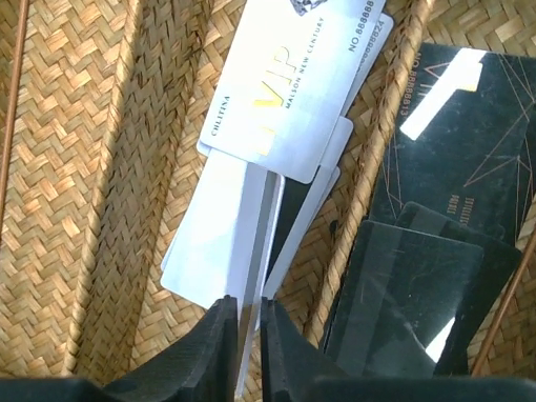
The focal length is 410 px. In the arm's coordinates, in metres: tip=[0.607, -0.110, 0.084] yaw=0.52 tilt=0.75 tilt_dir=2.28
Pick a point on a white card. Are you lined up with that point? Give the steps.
White card: at (256, 247)
Going straight down, the gripper lands at: (263, 294)
Offset right in the picture ≈ -0.004 m
Offset up in the picture ≈ 0.019 m
Picture right, in the arm's axes = (cos(yaw), sin(yaw)) = (cos(0.52), sin(0.52)) = (0.868, 0.497)
Picture up, in the arm's axes = (-sin(yaw), cos(yaw)) = (-0.497, 0.868)
Move = offset right × picture right + offset up × picture up = -0.004 × (0.868, 0.497) + 0.019 × (-0.497, 0.868) = (-0.013, 0.015) m
Goal = tip + move = (0.607, -0.110) + (-0.013, 0.015) = (0.594, -0.095) m
Length of the move = √((-0.013)² + 0.015²) = 0.01985 m
Lined up (within 0.02 m)? 0.01985 < 0.02, so yes
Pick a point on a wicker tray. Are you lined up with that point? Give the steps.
Wicker tray: at (65, 210)
Going straight down, the gripper lands at: (263, 294)
Offset right in the picture ≈ -0.105 m
Offset up in the picture ≈ 0.035 m
Picture right, in the arm's axes = (cos(yaw), sin(yaw)) = (cos(0.52), sin(0.52)) = (0.868, 0.497)
Picture up, in the arm's axes = (-sin(yaw), cos(yaw)) = (-0.497, 0.868)
Move = offset right × picture right + offset up × picture up = -0.105 × (0.868, 0.497) + 0.035 × (-0.497, 0.868) = (-0.109, -0.022) m
Goal = tip + move = (0.607, -0.110) + (-0.109, -0.022) = (0.498, -0.132) m
Length of the move = √((-0.109)² + (-0.022)²) = 0.111 m
Lined up (within 0.02 m)? 0.111 ≥ 0.02, so no
